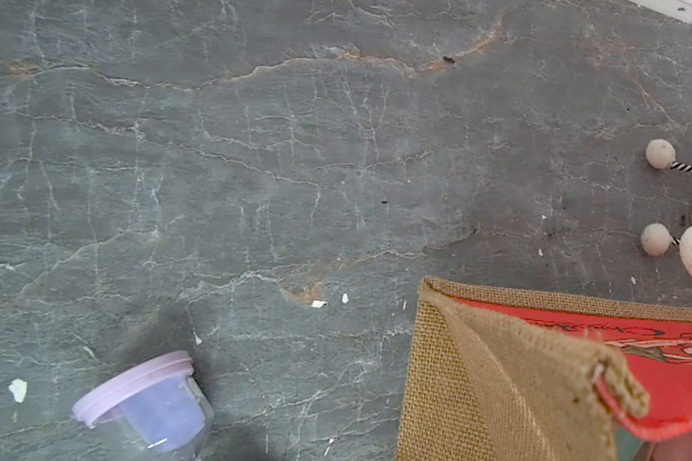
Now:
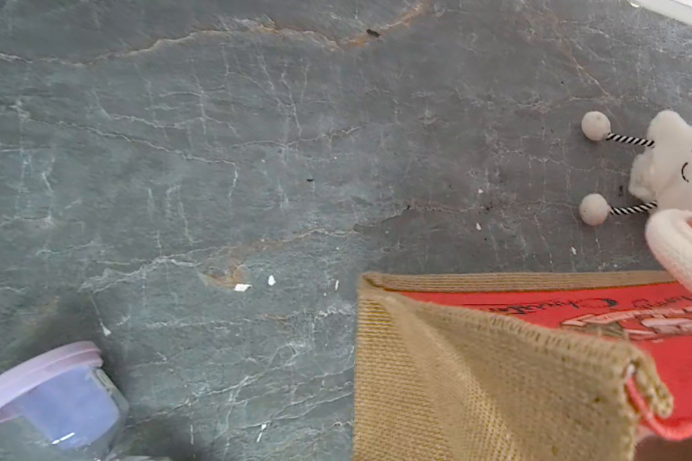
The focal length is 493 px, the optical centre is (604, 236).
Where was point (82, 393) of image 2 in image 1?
[175, 399]
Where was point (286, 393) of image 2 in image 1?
[353, 410]
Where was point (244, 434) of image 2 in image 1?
[313, 447]
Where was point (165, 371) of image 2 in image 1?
[246, 382]
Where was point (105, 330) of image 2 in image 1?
[197, 340]
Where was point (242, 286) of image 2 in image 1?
[318, 303]
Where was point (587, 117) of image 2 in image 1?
[652, 145]
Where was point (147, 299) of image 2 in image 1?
[235, 311]
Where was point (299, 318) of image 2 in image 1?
[368, 336]
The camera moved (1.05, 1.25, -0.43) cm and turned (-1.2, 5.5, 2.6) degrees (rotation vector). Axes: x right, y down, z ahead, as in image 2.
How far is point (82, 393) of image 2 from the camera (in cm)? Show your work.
Match in image 1: (175, 399)
Lens distortion: small, but non-square pixels can throw off triangulation
Estimated depth ≈ 21.9 cm
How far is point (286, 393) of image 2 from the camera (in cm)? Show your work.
Match in image 1: (353, 410)
Lens distortion: small, but non-square pixels can throw off triangulation
Estimated depth ≈ 27.6 cm
